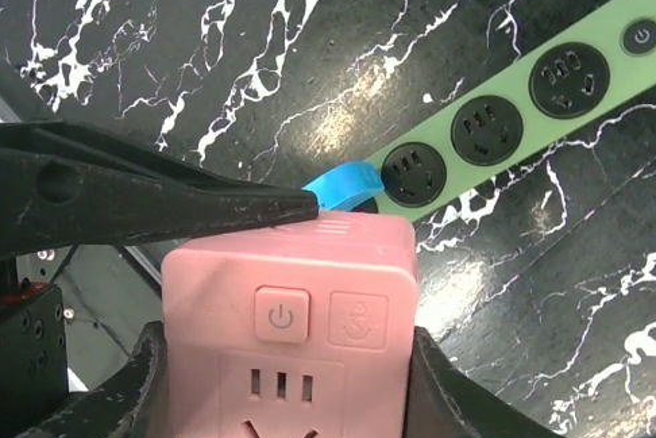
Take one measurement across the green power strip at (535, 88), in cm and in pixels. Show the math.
Real span ≈ 4.6 cm
Edge pixels: (518, 60), (566, 136)
Apparent span = √((566 − 518)² + (136 − 60)²) = 90 px
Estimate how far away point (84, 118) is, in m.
0.410
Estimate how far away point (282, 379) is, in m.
0.124
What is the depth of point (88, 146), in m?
0.148
